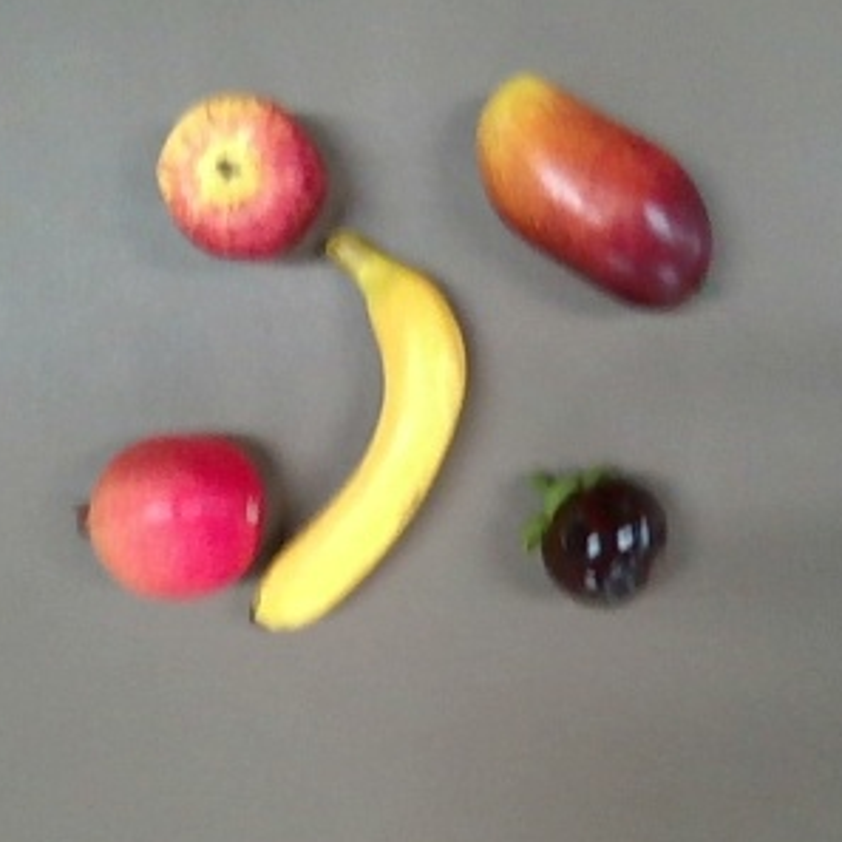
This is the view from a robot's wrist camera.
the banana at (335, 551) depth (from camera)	51.4 centimeters
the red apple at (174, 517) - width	8.0 centimeters
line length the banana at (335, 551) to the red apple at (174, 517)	7.6 centimeters
